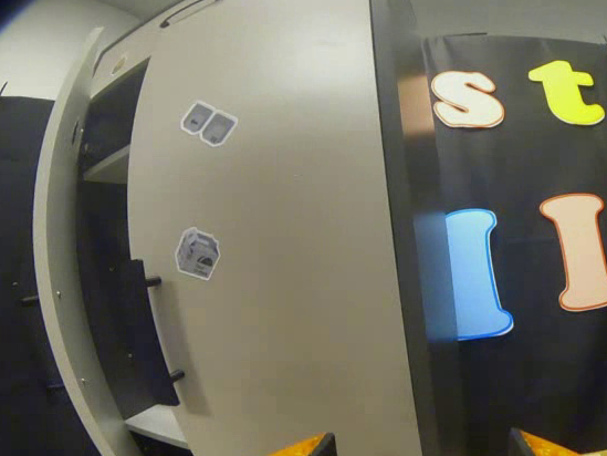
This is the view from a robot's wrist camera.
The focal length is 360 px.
Q: how far is the surface at column 408, row 174 from the surface at column 321, row 57 in real life
[centimetres] Roughly is fine.
A: 15 cm
Q: From where this photo was taken, how far away is the surface at column 432, row 312? [centimetres] Roughly is fine.
A: 29 cm
Q: how far the surface at column 273, row 213 from the surface at column 271, row 145
[centimetres] Roughly is fine.
A: 7 cm
Q: Quick one: depth of the surface at column 271, row 145? [centimetres] Roughly is fine.
A: 31 cm
Q: Is the surface at column 316, row 335 less than 60 cm from the camera? True or false?
A: True
